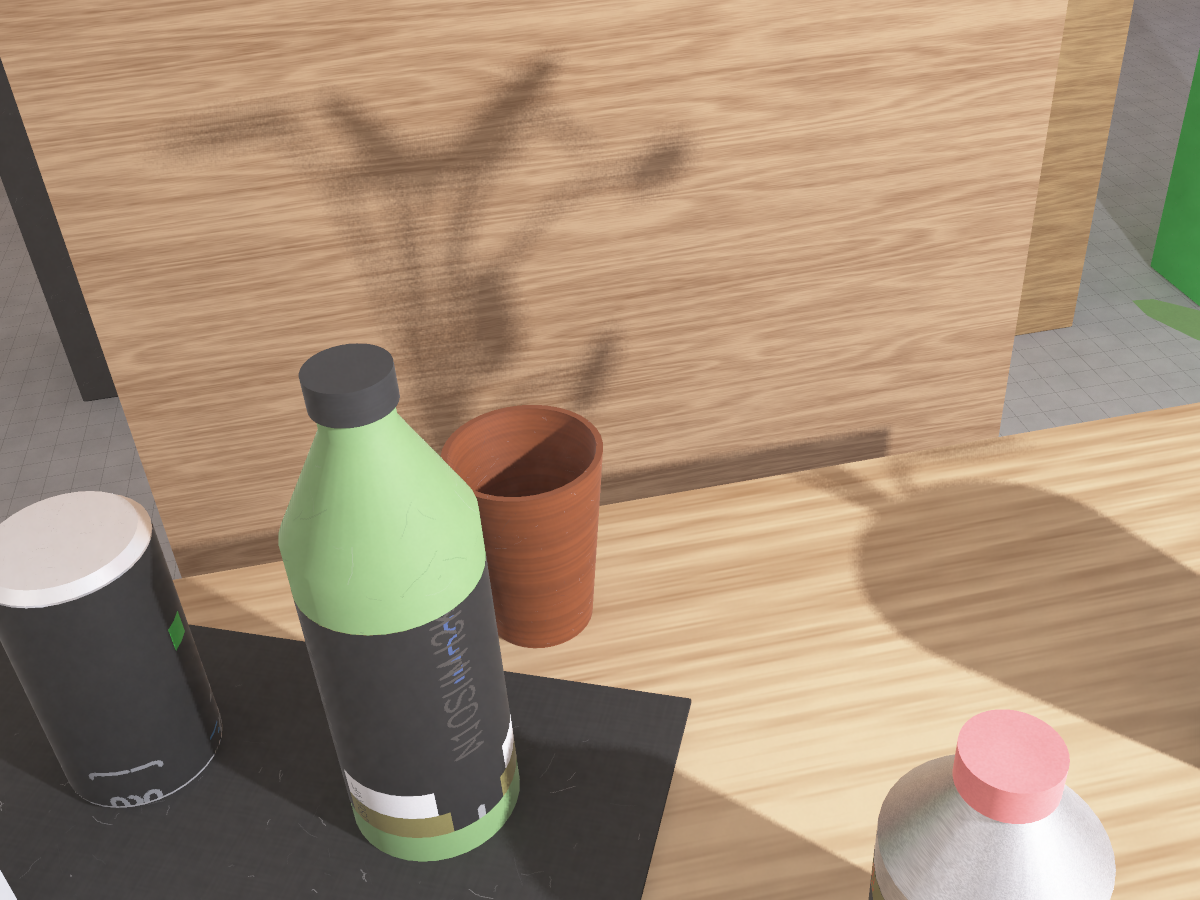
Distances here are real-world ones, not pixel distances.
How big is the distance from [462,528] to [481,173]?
0.531 m

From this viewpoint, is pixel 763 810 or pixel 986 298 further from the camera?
pixel 986 298

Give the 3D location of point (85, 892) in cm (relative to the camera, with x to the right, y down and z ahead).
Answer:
(-20.2, 17.3, 48.4)

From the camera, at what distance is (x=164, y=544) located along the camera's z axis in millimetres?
1640

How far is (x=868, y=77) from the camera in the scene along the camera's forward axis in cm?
91.1

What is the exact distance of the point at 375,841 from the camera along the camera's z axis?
0.489 m

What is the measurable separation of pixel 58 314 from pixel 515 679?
152.7 cm

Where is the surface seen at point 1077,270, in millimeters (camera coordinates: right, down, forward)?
(726, -273, 1877)

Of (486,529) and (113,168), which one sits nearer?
(486,529)

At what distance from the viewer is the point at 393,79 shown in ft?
2.766

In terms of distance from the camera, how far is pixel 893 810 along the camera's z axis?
37.4 centimetres

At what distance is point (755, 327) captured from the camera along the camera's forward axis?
1.018m

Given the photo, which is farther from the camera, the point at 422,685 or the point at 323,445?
the point at 422,685

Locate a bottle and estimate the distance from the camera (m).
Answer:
(398,617), 0.410 m

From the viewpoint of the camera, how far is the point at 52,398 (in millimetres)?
1953

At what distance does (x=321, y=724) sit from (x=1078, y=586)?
360 millimetres

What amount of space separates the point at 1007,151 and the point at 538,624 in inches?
24.31

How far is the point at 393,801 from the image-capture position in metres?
0.465
